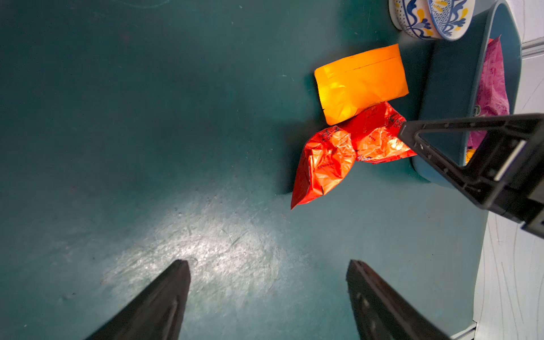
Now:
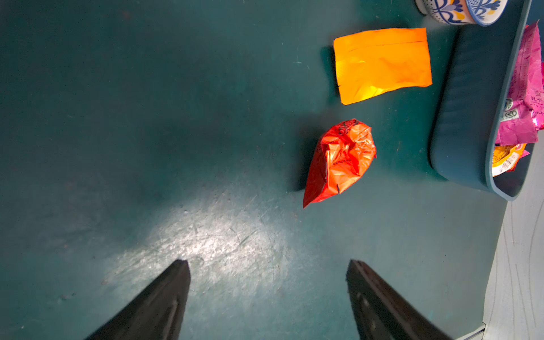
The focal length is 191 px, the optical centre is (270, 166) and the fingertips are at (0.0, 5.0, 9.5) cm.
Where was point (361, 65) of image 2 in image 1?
[341, 89]
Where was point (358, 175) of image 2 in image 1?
[340, 177]
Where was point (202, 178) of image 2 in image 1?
[195, 182]
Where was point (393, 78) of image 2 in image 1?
[372, 95]
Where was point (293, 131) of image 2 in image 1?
[280, 138]
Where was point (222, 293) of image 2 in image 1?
[215, 292]
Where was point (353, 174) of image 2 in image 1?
[336, 176]
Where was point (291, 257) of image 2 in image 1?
[281, 257]
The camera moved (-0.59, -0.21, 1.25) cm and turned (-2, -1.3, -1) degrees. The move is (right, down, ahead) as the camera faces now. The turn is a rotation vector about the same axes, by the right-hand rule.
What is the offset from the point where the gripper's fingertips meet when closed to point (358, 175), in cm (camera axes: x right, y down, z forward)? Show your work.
Same point in image 1: (340, 177)
Lens distortion: small
Without the rotation = (340, 177) rotated by (2, 1.3, 1) degrees = (345, 172)
Parallax in x = 345 − 358 = -13 px
Pixels from centre = 345 − 270 = 75 px
Depth = (focal length × move right − pixels from centre × move ahead) ÷ parallax = (191 × (-0.59) − 75 × 1.25) ÷ (-13) = (-112.69 − 93.75) ÷ (-13) = -206.44 ÷ (-13) = 15.9 cm
Right of the camera = (x − centre x) × depth ÷ focal length = (358 − 270) × 15.9 ÷ 191 = 7.3 cm
Down from the camera = (y − centre y) × depth ÷ focal length = (175 − 166) × 15.9 ÷ 191 = 0.7 cm
Offset = (right, down, depth) − fingertips = (7.3, 0.7, 15.9) − (0.0, 5.0, 9.5) = (7.3, -4.3, 6.4) cm
Between the fingers? no
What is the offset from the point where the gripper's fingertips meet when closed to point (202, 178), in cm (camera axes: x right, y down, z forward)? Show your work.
Same point in image 1: (195, 182)
Lens distortion: small
Without the rotation = (195, 182) rotated by (2, 1.3, 1) degrees = (200, 174)
Parallax in y = 174 − 178 = -4 px, too small to triangulate
Estimated depth ≈ 13.8 cm
Right of the camera = (x − centre x) × depth ÷ focal length = (202 − 270) × 13.8 ÷ 191 = -4.9 cm
Down from the camera = (y − centre y) × depth ÷ focal length = (178 − 166) × 13.8 ÷ 191 = 0.9 cm
Offset = (right, down, depth) − fingertips = (-4.9, 0.9, 13.8) − (0.0, 5.0, 9.5) = (-4.9, -4.1, 4.3) cm
Between the fingers? no
